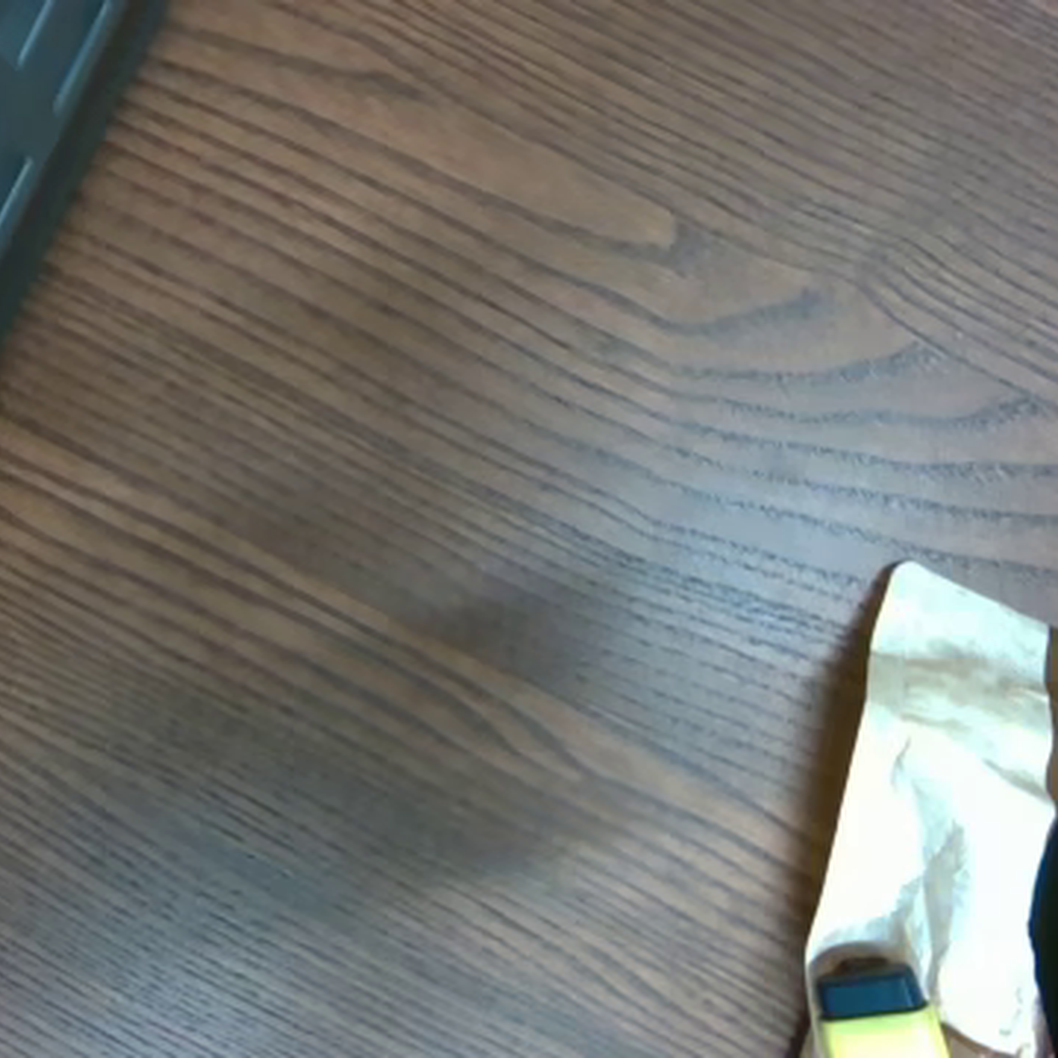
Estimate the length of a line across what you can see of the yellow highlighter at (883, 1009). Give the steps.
Actual size ≈ 2.4 cm
Opposite edges: (818, 1009), (933, 1009)
Size in the image = 933 - 818 = 115 px
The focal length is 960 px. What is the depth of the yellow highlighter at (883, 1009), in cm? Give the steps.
Distance = focal length × actual size / size in the image = 960 × 2.4 / 115 = 20.0 cm
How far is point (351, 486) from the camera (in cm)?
23.9
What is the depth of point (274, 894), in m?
0.24
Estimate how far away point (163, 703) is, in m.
0.24
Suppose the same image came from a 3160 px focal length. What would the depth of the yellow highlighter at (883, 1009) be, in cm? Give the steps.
Distance = focal length × actual size / size in the image = 3160 × 2.4 / 115 = 65.9 cm
